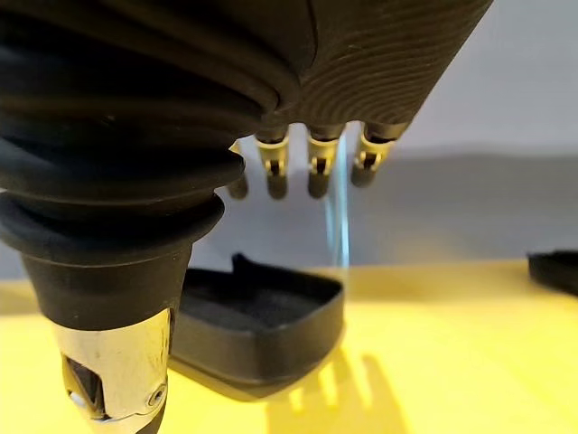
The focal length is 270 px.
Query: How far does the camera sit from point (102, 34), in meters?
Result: 0.039 metres from the camera.
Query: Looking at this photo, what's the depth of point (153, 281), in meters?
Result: About 0.071 metres.
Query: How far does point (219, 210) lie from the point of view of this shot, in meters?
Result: That's 0.075 metres.
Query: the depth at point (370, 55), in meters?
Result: 0.061 metres.
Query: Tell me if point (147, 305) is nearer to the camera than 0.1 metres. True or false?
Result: True
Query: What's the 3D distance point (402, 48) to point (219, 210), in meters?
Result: Close to 0.057 metres.
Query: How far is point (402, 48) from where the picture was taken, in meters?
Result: 0.059 metres, roughly.
